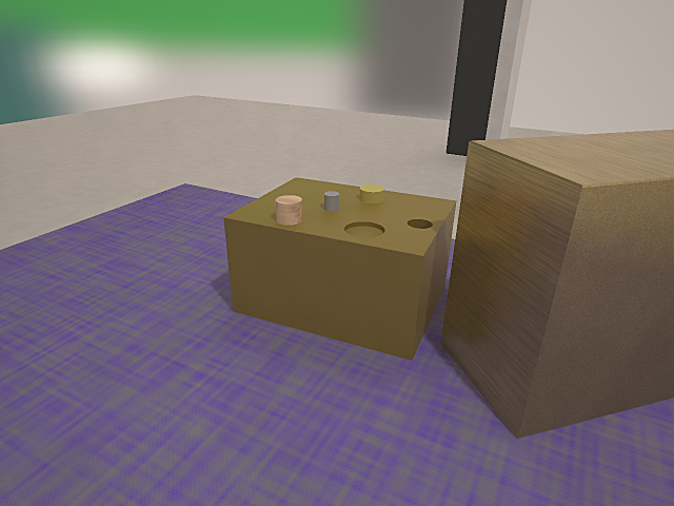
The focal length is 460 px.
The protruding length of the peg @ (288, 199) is 0.015 metres.
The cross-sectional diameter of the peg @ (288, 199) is 0.017 metres.
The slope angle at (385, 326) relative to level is 90 deg.
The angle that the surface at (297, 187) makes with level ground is 0 deg.
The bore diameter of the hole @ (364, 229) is 0.027 metres.
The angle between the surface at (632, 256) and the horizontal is 90 deg.
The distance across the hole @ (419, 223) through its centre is 0.017 metres.
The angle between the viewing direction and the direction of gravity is 64 deg.
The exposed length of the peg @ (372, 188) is 0.009 metres.
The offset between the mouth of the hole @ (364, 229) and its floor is 0.003 metres.
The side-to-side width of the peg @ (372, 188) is 0.018 metres.
